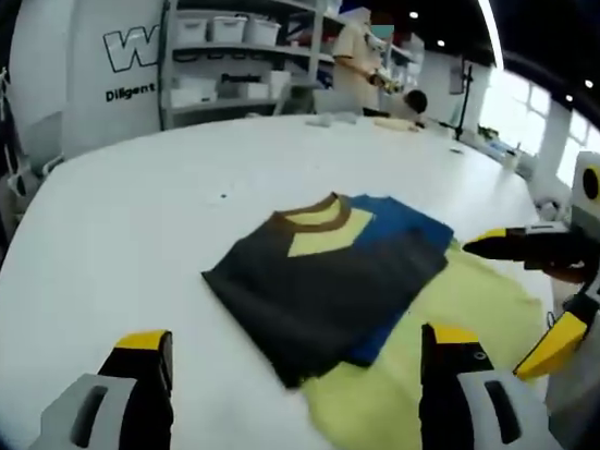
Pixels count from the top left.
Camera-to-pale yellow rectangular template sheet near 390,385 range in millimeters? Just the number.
152

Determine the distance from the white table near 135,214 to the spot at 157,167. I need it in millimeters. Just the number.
197

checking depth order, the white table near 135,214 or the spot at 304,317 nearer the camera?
spot at 304,317

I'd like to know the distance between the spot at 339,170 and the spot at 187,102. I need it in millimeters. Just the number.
1693

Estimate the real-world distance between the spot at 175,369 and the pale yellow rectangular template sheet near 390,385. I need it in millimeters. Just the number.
182

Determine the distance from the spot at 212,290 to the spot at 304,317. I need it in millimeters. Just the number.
97

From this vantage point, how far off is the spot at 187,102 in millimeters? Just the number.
1551

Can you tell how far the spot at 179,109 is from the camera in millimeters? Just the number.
1483

